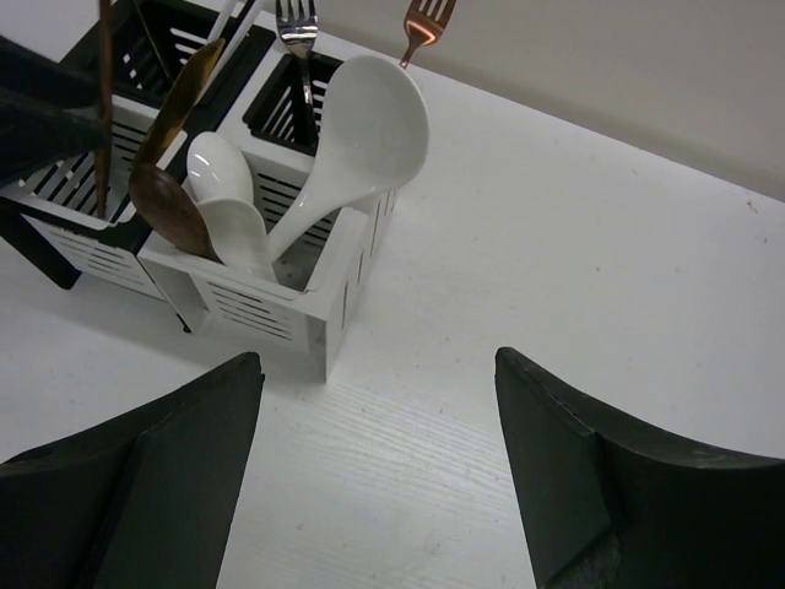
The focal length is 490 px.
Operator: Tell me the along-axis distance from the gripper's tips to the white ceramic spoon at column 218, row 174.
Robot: 144 mm.
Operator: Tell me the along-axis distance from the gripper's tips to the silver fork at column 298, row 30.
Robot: 255 mm.
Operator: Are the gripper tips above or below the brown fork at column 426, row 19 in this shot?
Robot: Below.
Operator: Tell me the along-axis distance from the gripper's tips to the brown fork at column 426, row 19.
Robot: 252 mm.
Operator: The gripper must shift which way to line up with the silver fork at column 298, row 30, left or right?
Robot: Left.
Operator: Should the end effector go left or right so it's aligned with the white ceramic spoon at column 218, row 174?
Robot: Left.
